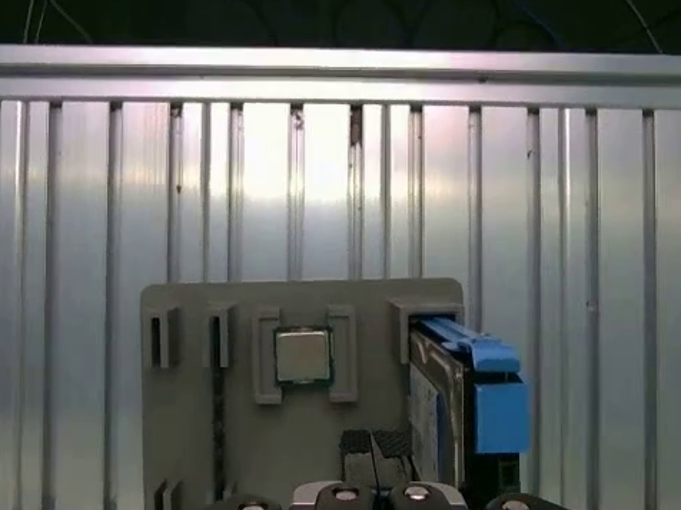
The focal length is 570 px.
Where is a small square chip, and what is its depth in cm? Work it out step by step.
Position in the image: (302, 355)
Edges: (275, 356), (329, 356)
Apparent size = 329 - 275 = 54 px
True size: about 3.4 cm
Distance = focal length * true size / apparent size = 570 * 3.4 / 54 = 35.9 cm
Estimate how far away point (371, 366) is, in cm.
36.3
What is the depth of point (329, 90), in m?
0.38
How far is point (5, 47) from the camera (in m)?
0.37
